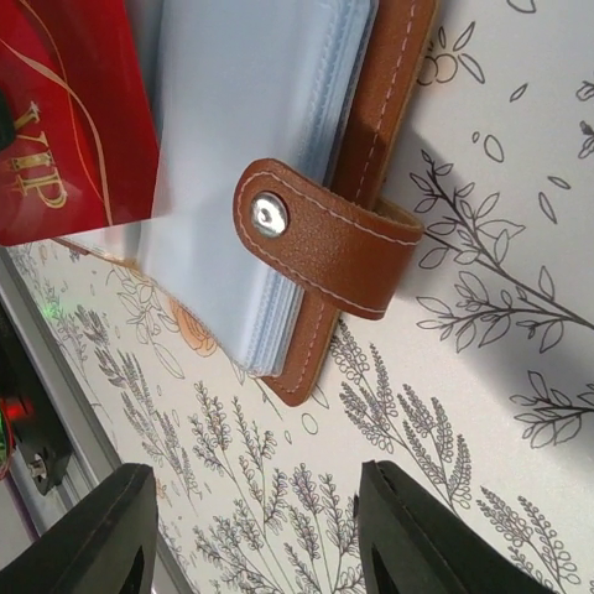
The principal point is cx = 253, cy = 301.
1. Please report the offset of the red VIP card from the fingertips as a signed x, y, z triple in inches along the camera axes x right, y down, z forward.
(-2.2, -2.6, 2.2)
